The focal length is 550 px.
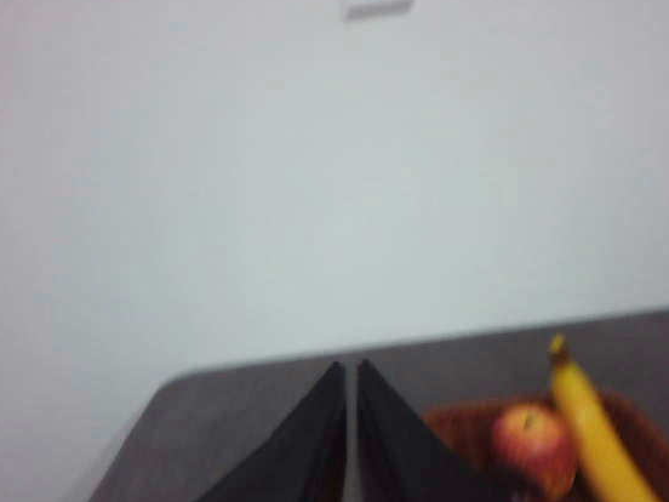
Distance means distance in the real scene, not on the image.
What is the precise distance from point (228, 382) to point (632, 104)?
2.263 feet

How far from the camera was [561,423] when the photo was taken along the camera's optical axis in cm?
46.8

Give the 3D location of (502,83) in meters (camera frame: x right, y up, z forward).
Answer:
(0.234, 0.234, 0.761)

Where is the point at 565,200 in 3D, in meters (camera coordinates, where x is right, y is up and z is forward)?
(0.330, 0.072, 0.779)

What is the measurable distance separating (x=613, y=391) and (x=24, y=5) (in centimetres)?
89.3

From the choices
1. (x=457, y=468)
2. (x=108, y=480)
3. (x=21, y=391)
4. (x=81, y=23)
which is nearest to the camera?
(x=457, y=468)

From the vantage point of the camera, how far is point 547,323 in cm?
81.1

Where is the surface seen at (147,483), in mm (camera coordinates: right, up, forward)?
(-203, -253, 612)

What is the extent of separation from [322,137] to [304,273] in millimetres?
195

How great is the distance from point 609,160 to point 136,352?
72.9 cm

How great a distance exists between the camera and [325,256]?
0.79 metres

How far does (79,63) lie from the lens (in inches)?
29.82

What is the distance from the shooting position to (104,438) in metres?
0.82

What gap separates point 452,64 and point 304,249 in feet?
1.08

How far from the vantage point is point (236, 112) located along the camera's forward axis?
768 mm

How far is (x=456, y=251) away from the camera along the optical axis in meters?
0.79

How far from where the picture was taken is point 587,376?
0.67 metres

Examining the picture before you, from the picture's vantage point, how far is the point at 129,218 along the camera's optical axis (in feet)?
2.57

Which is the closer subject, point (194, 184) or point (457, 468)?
point (457, 468)

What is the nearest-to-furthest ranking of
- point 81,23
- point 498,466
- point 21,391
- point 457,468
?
point 457,468 < point 498,466 < point 81,23 < point 21,391

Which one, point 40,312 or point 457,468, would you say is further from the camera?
point 40,312

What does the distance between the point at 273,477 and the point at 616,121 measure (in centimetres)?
82.7
